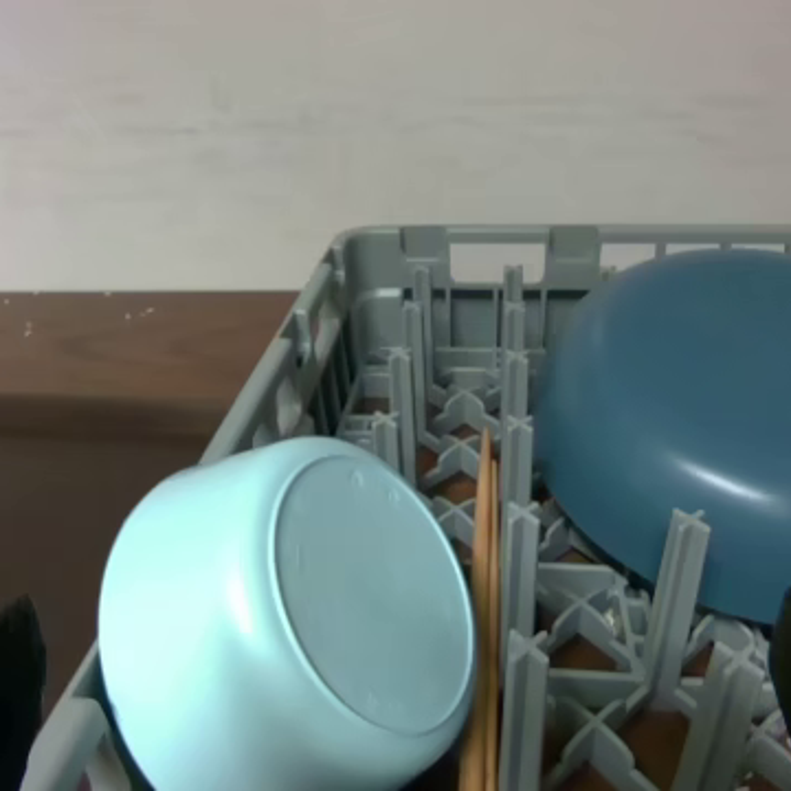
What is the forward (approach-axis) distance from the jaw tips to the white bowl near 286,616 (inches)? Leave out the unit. 2.4
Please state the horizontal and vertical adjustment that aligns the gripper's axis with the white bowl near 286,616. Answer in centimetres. left by 2.9 / down by 4.9
